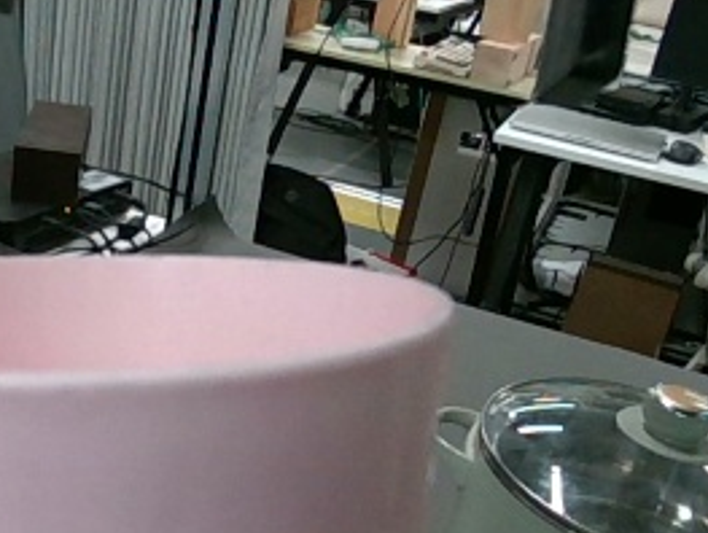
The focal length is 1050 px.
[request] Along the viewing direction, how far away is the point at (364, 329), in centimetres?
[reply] That's 11.6 centimetres.
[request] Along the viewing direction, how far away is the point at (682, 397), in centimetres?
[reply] That's 71.5 centimetres.
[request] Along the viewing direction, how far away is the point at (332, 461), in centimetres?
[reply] That's 8.0 centimetres.
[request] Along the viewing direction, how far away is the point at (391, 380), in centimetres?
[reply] That's 8.4 centimetres.
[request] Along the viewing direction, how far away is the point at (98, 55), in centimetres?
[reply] That's 251.6 centimetres.
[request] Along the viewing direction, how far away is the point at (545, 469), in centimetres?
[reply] That's 68.4 centimetres.
